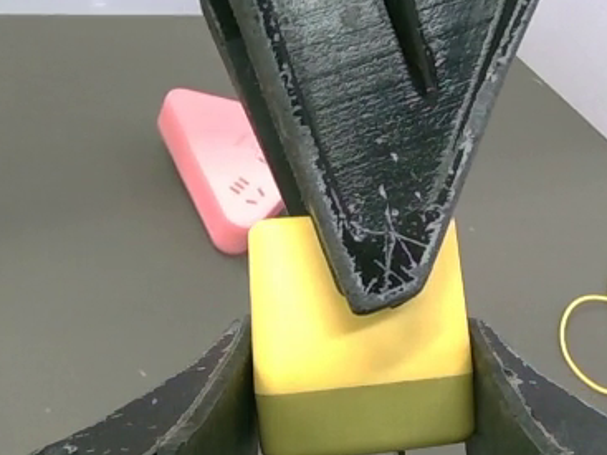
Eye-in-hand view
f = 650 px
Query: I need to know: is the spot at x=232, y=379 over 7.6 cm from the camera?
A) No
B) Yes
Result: B
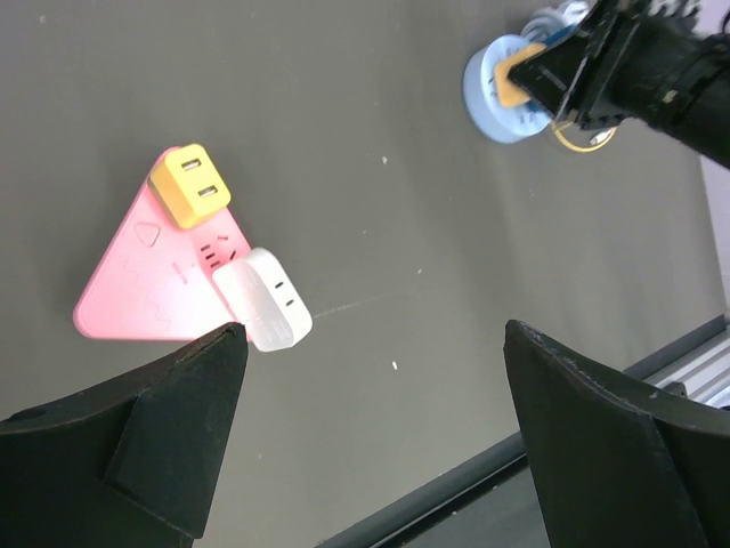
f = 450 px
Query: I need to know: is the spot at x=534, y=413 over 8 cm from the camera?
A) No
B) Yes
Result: B
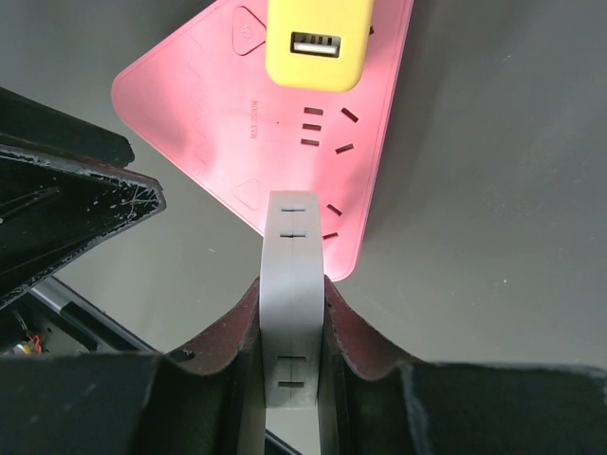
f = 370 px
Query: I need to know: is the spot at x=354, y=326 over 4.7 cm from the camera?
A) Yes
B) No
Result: A
